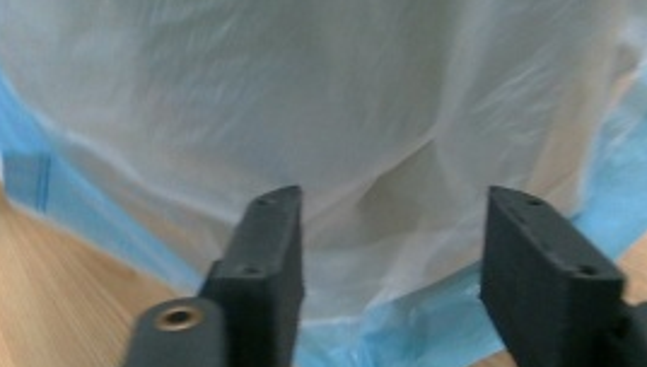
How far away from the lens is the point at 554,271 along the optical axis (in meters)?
0.074

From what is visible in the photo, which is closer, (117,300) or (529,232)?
(529,232)

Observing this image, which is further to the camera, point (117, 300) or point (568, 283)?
point (117, 300)

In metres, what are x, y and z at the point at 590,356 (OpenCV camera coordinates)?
(0.038, 0.025, 0.072)

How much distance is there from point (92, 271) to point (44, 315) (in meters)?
0.030

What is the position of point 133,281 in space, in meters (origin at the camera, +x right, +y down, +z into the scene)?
(-0.093, 0.048, 0.260)

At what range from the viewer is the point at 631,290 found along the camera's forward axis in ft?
0.646

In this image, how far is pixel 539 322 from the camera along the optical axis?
0.078 meters

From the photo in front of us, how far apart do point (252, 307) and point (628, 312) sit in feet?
0.170

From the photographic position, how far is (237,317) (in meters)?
0.075

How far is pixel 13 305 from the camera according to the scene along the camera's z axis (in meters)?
0.263

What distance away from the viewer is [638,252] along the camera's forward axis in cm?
21.1

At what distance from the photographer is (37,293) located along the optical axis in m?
0.267

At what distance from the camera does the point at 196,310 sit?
0.071 meters

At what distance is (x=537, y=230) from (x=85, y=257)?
25.8cm

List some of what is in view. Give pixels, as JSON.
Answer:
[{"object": "white bag", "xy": [370, 66]}]
